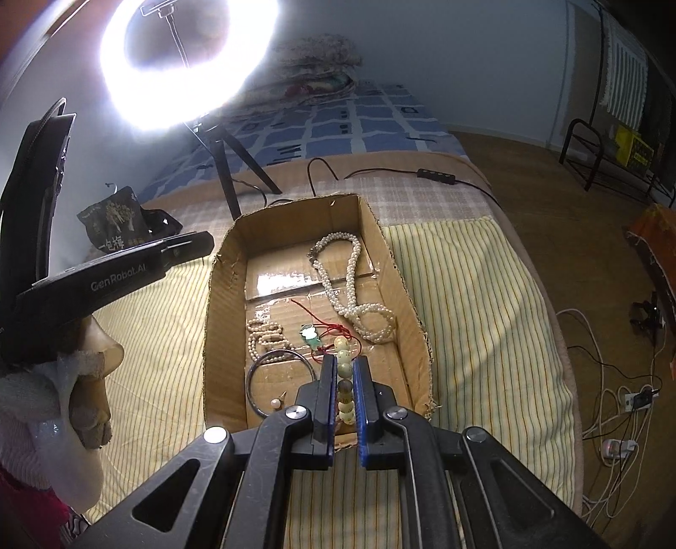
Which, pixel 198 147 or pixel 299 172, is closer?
pixel 299 172

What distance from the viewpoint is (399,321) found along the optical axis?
234mm

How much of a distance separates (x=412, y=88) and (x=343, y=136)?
1.05 meters

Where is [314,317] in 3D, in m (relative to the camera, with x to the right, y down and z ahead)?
(-0.027, 0.025, 0.275)

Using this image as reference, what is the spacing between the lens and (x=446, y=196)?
0.38m

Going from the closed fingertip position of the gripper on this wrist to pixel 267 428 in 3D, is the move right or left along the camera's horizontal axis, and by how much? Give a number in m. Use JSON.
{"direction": "left", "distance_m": 0.023}

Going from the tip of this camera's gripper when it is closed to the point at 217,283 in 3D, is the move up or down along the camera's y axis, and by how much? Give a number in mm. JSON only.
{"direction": "up", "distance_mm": 47}

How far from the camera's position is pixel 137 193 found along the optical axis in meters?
0.66

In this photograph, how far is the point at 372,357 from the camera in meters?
0.24

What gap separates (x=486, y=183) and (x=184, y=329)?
0.58m

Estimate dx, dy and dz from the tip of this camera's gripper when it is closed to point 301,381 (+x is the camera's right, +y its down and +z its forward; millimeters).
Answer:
(-38, 46, 105)

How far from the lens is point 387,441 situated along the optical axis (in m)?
0.07

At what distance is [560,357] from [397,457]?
280 millimetres

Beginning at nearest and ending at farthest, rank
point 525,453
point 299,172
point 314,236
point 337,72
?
point 525,453 → point 314,236 → point 299,172 → point 337,72

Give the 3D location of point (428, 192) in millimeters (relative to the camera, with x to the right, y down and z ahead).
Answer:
(145, -166, 389)

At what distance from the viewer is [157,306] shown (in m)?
0.32

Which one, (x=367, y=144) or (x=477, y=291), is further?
(x=367, y=144)

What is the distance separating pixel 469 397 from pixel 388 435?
0.18m

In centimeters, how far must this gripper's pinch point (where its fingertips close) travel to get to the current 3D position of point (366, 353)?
11.6

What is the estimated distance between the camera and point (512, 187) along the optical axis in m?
0.97

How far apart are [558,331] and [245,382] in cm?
37.3

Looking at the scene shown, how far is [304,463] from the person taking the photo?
0.210 ft

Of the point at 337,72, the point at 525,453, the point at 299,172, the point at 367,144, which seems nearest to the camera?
the point at 525,453

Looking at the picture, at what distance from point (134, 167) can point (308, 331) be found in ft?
2.97

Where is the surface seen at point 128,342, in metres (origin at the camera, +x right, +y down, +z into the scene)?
(-0.320, 0.073, 0.290)

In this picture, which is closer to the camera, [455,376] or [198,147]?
[455,376]

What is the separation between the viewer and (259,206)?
1.395 ft
